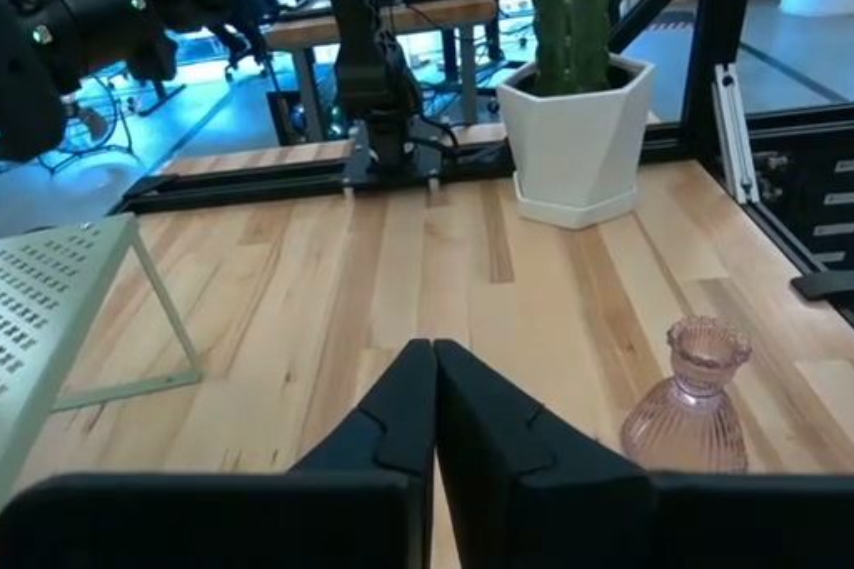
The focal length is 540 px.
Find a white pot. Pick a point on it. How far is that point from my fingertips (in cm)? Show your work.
Where the fingertips would meet: at (435, 368), depth ≈ 11.0 cm
White pot: at (576, 134), depth ≈ 50.9 cm
Forward = object depth - fingertip depth = 50.9 - 11.0 = 39.9 cm
Right of the fingertips ≈ 17.0 cm
Down from the fingertips ≈ -15.1 cm
Distance = √(forward² + right² + down²) = √(39.9² + 17.0² + (-15.1)²) = 45.9 cm
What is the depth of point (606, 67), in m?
0.523
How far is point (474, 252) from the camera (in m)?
0.566
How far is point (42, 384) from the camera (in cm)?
25.7
